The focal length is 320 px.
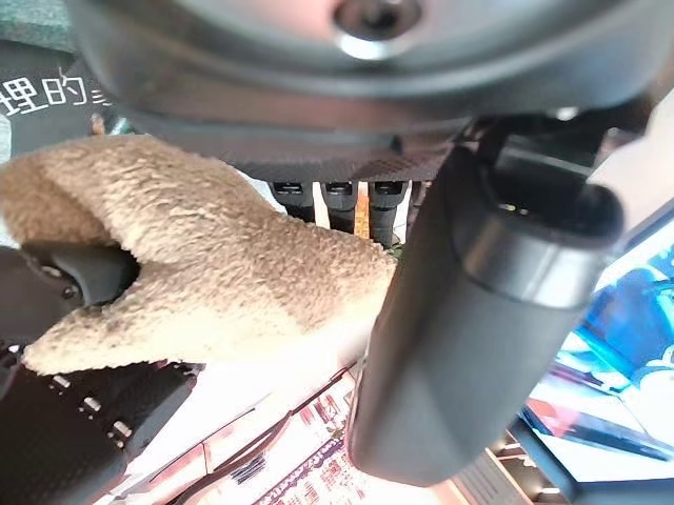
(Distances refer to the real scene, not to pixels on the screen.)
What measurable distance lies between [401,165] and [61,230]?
0.343 ft

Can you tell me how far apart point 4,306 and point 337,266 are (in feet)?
0.345

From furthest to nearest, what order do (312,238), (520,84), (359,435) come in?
(312,238)
(359,435)
(520,84)

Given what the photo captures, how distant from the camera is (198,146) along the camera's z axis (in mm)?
65

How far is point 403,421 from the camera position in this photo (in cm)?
7.7

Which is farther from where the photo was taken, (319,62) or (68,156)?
(68,156)

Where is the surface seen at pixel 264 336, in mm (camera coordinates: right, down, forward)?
(-32, 25, 114)

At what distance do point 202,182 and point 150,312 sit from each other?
4.4 cm

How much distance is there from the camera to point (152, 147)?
100 millimetres

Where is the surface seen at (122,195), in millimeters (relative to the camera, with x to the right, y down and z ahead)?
(-70, -21, 96)

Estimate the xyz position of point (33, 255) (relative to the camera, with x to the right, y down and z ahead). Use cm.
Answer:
(-9.6, -0.3, 9.4)

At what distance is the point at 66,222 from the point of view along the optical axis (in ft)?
0.321

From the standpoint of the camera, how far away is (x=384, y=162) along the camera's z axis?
3.02 inches

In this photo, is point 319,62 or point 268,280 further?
point 268,280

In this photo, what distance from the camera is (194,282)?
0.101 m

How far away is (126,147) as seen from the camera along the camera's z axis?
98mm

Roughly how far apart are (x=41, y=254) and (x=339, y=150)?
0.321ft

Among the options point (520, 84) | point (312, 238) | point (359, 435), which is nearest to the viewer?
point (520, 84)

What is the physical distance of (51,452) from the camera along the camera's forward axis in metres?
0.136

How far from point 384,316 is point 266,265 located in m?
0.051

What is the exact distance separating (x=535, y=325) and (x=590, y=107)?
3.6 centimetres

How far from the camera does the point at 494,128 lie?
0.053m

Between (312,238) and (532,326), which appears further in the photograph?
(312,238)
